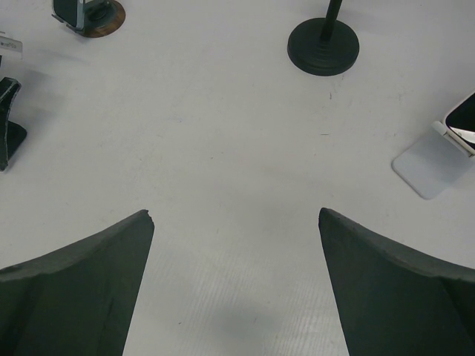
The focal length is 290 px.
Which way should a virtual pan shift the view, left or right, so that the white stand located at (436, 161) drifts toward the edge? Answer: left
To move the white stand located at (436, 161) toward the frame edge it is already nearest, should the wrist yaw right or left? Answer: left
